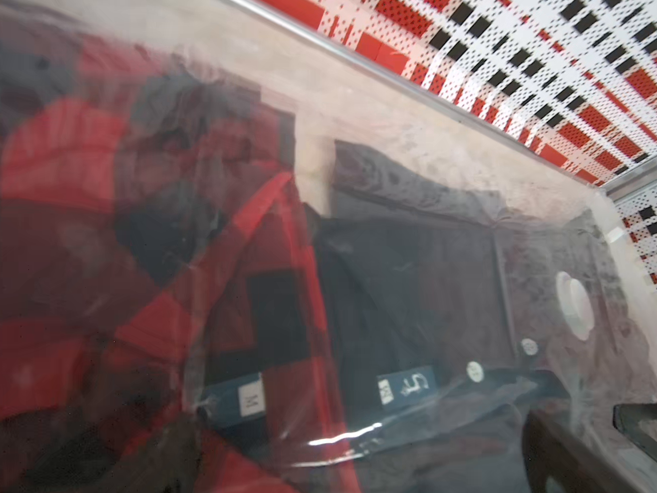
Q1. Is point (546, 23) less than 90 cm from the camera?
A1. yes

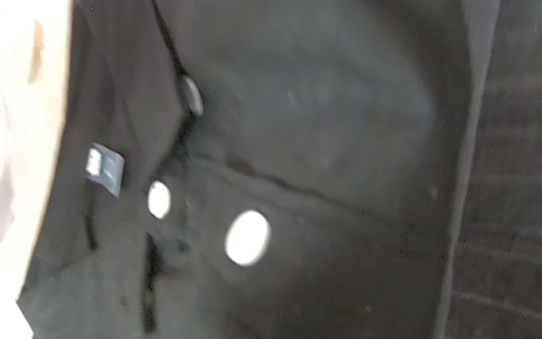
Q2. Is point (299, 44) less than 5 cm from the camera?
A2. no

